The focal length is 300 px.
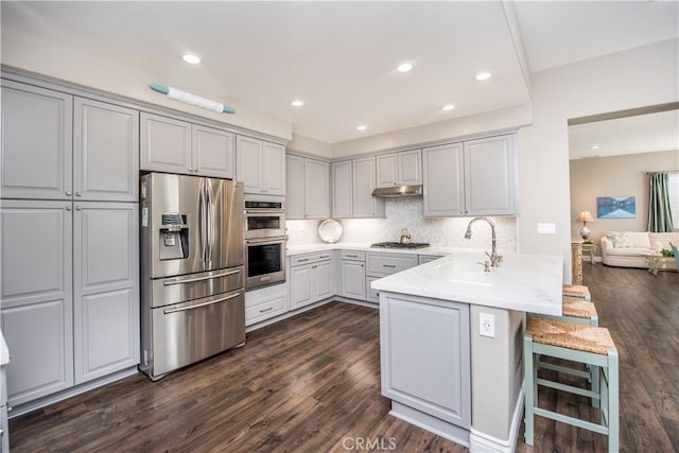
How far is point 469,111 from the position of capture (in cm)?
361

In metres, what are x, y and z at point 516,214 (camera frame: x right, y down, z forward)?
(2.08, -0.14, 3.51)

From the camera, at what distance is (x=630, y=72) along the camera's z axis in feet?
9.46

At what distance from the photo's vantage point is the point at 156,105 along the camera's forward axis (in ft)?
8.63

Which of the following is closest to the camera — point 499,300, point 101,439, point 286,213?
point 499,300

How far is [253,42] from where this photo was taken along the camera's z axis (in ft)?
7.08

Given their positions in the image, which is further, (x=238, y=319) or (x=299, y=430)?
(x=238, y=319)

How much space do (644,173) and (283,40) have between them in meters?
9.89

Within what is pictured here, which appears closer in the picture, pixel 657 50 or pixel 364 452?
pixel 364 452

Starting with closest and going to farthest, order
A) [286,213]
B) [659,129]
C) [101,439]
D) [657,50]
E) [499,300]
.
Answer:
[499,300] < [101,439] < [657,50] < [286,213] < [659,129]

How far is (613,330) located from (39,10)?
5746 mm

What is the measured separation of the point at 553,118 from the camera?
329 centimetres

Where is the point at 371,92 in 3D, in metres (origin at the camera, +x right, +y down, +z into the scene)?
(0.33, -1.36, 3.04)

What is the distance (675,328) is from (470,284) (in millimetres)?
3479

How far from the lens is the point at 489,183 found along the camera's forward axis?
12.0 feet

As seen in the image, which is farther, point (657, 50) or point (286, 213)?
point (286, 213)

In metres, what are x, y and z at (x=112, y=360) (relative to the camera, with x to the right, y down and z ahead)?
(-1.82, 1.07, 2.40)

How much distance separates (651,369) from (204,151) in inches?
175

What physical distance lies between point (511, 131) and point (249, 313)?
369 cm

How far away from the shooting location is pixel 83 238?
89.4 inches

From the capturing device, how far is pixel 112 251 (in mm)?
2412

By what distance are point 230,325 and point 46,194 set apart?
1.78 meters

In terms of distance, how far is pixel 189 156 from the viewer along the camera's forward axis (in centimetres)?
289
